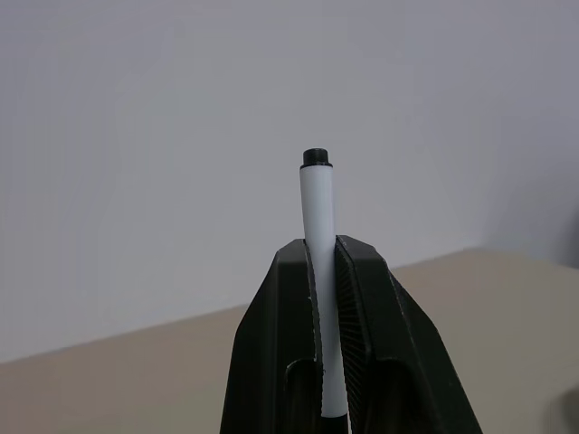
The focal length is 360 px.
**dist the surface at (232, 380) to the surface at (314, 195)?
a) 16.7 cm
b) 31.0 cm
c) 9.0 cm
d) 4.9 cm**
d)

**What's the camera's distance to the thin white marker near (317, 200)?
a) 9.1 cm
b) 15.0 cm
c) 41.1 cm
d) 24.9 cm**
a)

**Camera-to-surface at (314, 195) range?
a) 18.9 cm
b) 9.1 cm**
b)

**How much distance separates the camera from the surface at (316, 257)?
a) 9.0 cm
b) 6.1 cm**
a)

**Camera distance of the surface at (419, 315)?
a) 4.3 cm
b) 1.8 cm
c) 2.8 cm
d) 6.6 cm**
d)

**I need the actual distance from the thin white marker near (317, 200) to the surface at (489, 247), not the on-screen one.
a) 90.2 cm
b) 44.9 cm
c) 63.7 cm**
a)

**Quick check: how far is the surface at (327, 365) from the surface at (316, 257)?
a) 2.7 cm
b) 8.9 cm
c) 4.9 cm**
a)

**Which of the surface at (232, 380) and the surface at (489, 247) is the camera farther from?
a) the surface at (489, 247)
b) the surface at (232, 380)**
a)

